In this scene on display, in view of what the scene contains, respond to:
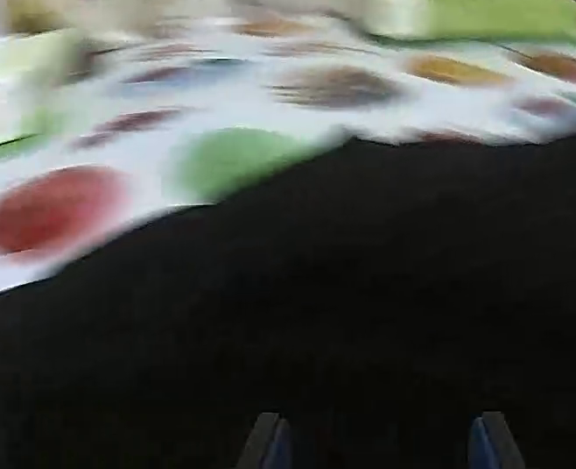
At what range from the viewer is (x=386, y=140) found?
0.999 ft

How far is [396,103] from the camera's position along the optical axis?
356 millimetres

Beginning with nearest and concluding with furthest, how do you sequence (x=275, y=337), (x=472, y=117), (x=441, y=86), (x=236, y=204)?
(x=275, y=337)
(x=236, y=204)
(x=472, y=117)
(x=441, y=86)

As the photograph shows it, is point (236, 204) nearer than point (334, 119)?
Yes

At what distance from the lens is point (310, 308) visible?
0.197 meters

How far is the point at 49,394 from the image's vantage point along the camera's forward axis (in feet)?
0.569

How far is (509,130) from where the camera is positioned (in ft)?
1.053

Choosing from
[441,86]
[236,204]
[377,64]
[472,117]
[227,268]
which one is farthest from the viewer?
[377,64]

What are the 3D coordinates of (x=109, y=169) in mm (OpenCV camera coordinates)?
(-107, -40, 309)

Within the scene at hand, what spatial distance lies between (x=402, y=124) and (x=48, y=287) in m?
0.226

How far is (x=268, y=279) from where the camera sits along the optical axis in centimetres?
21.0

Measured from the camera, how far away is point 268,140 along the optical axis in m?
0.319

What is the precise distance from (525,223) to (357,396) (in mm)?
121

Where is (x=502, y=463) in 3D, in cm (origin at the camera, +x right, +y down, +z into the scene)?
(3.8, 4.1, 8.6)

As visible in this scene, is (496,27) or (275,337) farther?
(496,27)

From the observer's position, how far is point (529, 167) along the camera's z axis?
0.259m

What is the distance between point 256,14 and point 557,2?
0.321 m

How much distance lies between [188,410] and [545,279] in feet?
0.477

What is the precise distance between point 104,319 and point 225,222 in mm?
69

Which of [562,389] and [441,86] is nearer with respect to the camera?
[562,389]

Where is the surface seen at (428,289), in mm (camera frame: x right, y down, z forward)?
(53, 21, 200)

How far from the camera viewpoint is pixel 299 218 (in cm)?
23.5

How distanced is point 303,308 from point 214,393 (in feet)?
0.155
